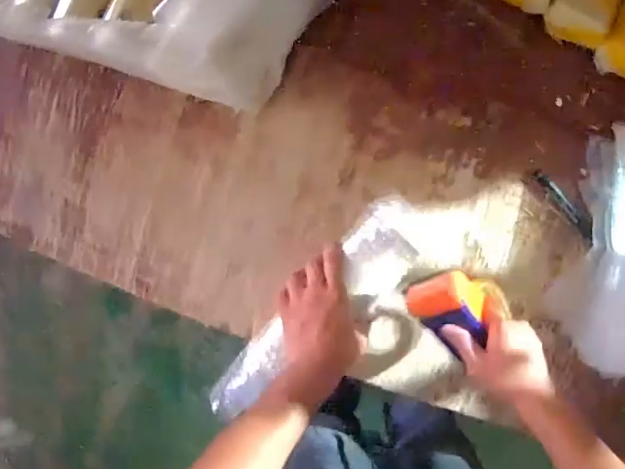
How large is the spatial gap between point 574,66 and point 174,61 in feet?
1.80

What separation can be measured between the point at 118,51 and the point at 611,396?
863 millimetres

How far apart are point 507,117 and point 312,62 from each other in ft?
0.92

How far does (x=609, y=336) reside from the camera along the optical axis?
63.0 centimetres

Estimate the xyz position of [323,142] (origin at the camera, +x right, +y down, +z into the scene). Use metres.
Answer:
(0.013, -0.122, 0.682)

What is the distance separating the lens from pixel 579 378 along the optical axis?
2.313ft

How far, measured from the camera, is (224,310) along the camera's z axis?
2.397 feet

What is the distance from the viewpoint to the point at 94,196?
714mm

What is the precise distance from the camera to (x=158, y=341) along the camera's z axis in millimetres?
1573

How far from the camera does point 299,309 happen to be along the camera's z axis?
592mm

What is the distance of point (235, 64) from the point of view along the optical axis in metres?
0.56

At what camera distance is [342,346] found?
1.846ft

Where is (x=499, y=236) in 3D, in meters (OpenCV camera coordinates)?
(0.256, 0.000, 0.682)

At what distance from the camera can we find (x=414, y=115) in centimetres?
67.2

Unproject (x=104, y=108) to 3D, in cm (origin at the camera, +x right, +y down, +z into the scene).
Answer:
(-30.5, -18.5, 69.9)
